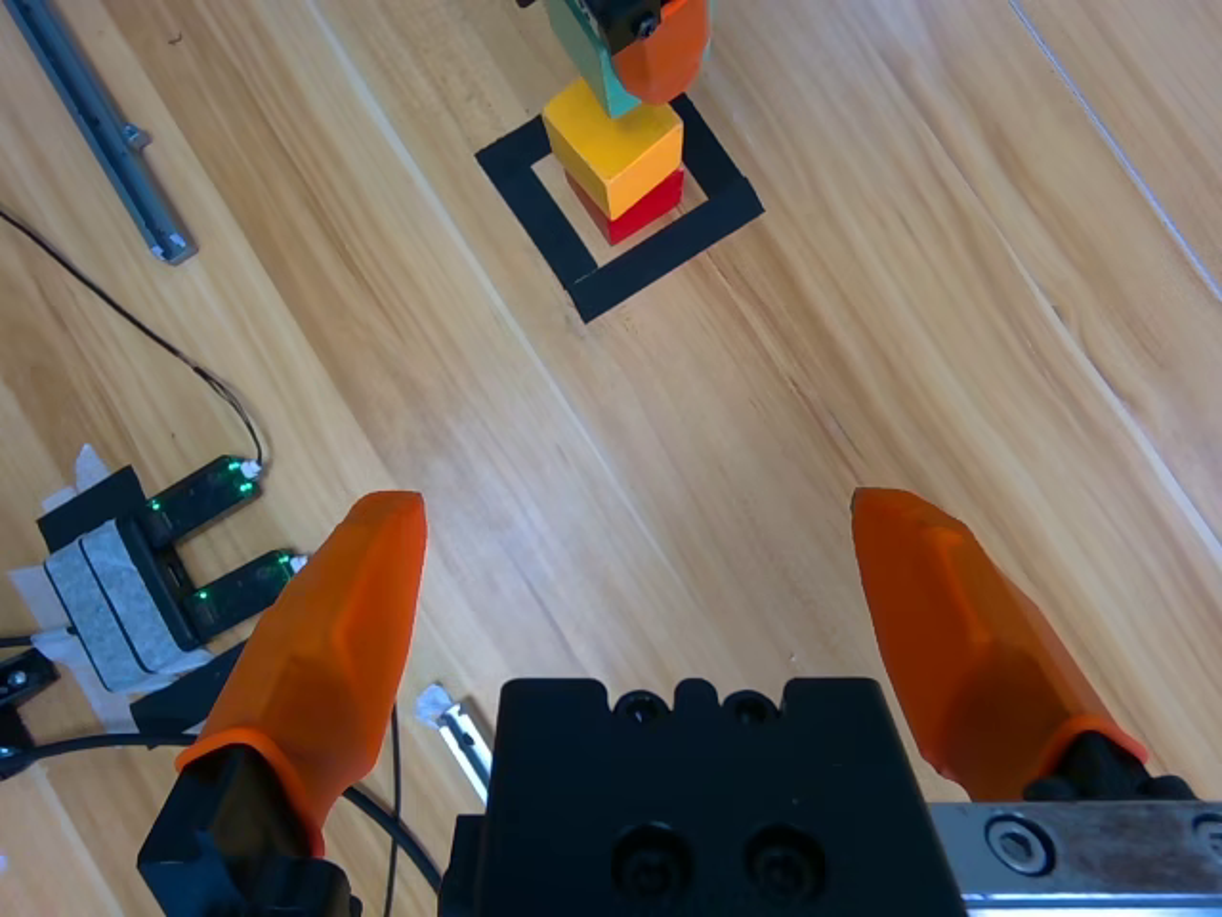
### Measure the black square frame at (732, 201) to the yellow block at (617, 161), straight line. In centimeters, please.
9.6 cm

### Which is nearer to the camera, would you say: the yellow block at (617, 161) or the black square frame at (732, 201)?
the yellow block

